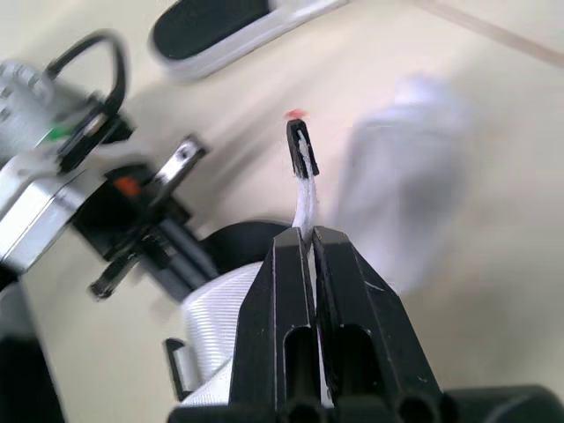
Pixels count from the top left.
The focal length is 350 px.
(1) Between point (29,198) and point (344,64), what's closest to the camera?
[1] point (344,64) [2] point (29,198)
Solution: 2
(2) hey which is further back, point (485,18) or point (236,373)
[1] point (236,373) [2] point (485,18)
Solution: 2
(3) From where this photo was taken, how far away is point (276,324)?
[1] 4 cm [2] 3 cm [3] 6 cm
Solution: 3
